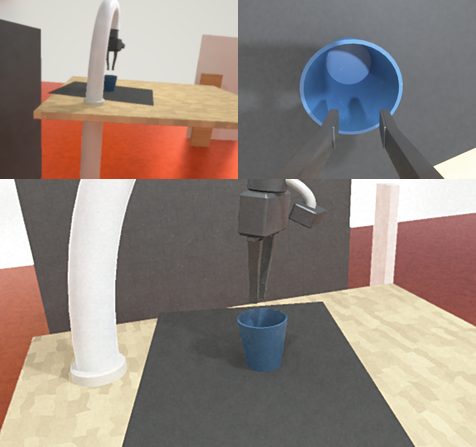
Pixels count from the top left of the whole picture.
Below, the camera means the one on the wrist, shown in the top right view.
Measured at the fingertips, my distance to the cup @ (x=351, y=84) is 11.2 cm.
